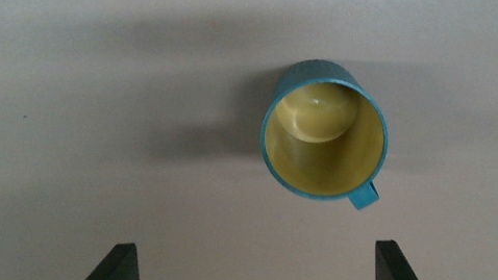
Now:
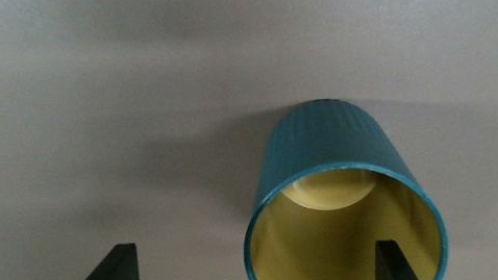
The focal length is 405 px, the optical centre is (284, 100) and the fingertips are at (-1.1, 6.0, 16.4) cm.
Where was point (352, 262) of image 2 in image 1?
[335, 167]
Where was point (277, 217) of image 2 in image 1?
[282, 141]
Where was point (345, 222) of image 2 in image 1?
[329, 146]
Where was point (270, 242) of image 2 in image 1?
[279, 149]
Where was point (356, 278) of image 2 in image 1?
[338, 173]
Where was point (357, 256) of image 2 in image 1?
[339, 163]
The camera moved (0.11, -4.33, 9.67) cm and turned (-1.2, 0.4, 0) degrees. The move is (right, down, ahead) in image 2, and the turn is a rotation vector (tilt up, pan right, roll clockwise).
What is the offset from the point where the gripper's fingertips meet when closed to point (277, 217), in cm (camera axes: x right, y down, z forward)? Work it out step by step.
In image 1: (282, 141)
Lens distortion: small
Corrected for the turn = (282, 141) rotated by (1.2, -0.4, 0) degrees = (279, 132)
Disparity in y = 132 - 217 = -85 px
Pixels from centre = 132 - 100 = 32 px
Depth = (focal length · move down - pixels from centre · move ahead) / disparity = (405 · (-4.33) - 32 · 9.67) / (-85) = (-1753.65 - 309.44) / (-85) = -2063.09 / (-85) = 24.3 cm
Right of the camera = (x - centre x) · depth / focal length = (277 - 284) · 24.3 / 405 = -0.4 cm
Down from the camera = (y - centre y) · depth / focal length = (217 - 100) · 24.3 / 405 = 7.0 cm
Offset = (right, down, depth) - fingertips = (-0.4, 7.0, 24.3) - (-1.1, 6.0, 16.4) = (0.7, 1.0, 7.9) cm
Is that point where the fingertips would close? no
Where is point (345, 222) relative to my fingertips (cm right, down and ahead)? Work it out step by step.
In image 1: (329, 146)
Lens distortion: small
Corrected for the turn = (329, 146) rotated by (1.2, -0.4, 0) degrees = (326, 137)
Disparity in y = 137 - 222 = -85 px
Pixels from centre = 137 - 100 = 37 px
Depth = (focal length · move down - pixels from centre · move ahead) / disparity = (405 · (-4.33) - 37 · 9.67) / (-85) = (-1753.65 - 357.79) / (-85) = -2111.44 / (-85) = 24.8 cm
Right of the camera = (x - centre x) · depth / focal length = (345 - 284) · 24.8 / 405 = 3.7 cm
Down from the camera = (y - centre y) · depth / focal length = (222 - 100) · 24.8 / 405 = 7.5 cm
Offset = (right, down, depth) - fingertips = (3.7, 7.5, 24.8) - (-1.1, 6.0, 16.4) = (4.8, 1.5, 8.4) cm
Is that point where the fingertips would close? no
